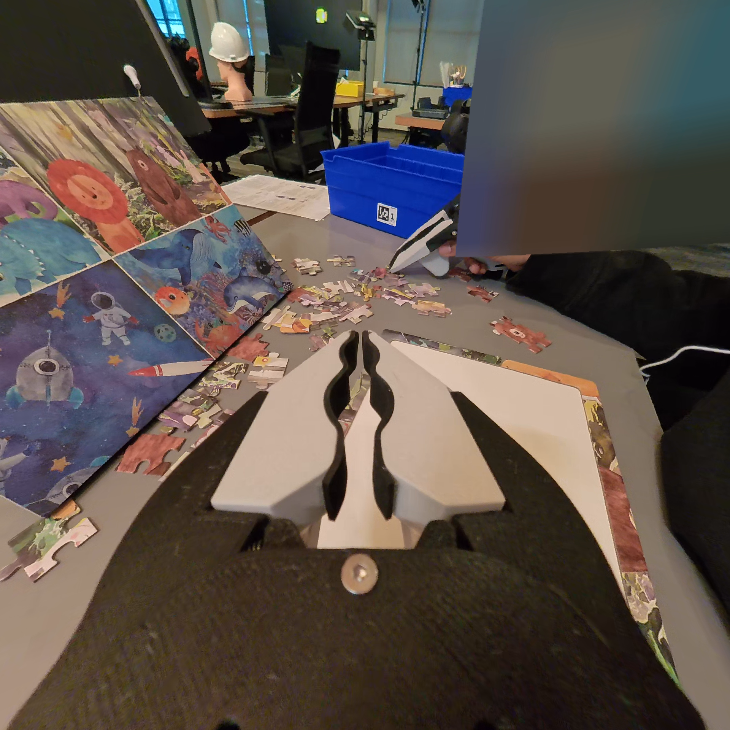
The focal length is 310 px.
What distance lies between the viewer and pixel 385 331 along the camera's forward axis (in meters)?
0.342

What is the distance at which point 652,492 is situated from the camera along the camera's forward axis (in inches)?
8.72

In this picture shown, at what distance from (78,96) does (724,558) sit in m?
0.577

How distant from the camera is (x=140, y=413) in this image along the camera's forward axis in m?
0.231

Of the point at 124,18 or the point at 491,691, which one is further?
the point at 124,18

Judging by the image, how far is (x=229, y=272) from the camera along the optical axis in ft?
1.060

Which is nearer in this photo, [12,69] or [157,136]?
[12,69]

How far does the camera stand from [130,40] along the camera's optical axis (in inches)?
12.19

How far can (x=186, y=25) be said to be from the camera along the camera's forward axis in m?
4.766

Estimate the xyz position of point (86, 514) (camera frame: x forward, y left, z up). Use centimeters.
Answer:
(19.0, 17.3, -9.3)

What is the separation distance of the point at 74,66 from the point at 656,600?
580mm

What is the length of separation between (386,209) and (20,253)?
0.460 meters

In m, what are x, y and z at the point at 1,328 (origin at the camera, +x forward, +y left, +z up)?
(0.187, 0.222, 0.022)

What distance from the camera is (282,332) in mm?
331

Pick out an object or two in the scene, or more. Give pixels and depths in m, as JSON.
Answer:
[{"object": "paper sheet", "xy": [276, 193], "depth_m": 0.681}, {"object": "tilted reference picture board", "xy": [118, 296], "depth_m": 0.240}, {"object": "blue bin", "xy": [375, 178], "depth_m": 0.501}]

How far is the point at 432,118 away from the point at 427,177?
4.654 feet

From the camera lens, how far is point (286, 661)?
1.63 inches

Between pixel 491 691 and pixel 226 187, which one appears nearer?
pixel 491 691
